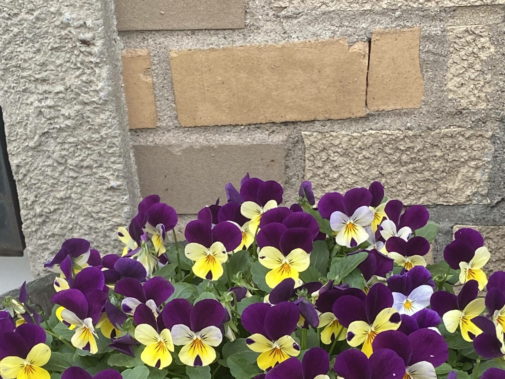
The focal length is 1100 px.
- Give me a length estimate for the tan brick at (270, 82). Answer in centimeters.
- Probably 16.9 cm.
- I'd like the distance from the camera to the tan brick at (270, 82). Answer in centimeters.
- About 98.3 cm from the camera.
